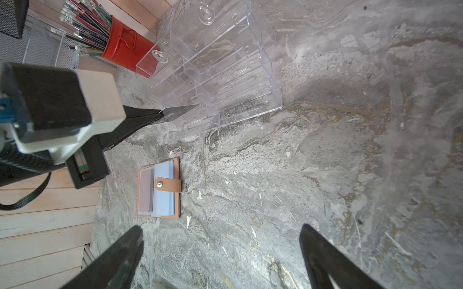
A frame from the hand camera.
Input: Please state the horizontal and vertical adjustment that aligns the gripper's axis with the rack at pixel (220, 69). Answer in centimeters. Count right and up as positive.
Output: -0.6, 6.7
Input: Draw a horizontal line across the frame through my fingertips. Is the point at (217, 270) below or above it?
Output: below
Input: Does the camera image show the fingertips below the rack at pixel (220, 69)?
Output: yes
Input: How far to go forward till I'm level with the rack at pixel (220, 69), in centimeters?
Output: 24.6
